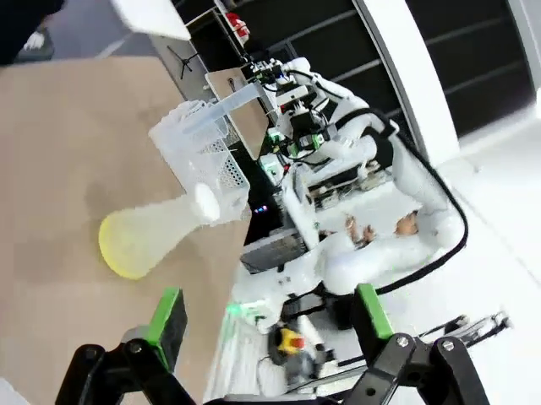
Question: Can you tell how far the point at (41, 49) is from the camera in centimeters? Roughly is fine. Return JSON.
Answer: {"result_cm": 85}

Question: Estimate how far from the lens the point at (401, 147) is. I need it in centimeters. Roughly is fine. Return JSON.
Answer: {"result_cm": 76}

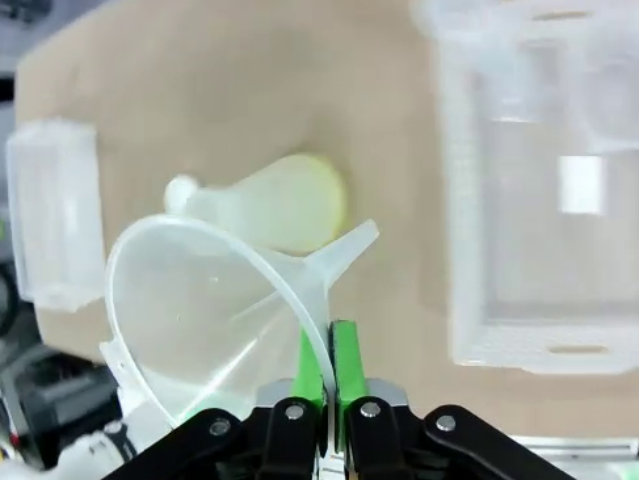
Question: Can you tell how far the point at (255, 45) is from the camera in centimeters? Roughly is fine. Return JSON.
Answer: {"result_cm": 52}

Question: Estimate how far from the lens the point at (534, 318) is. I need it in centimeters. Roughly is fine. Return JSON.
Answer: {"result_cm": 41}

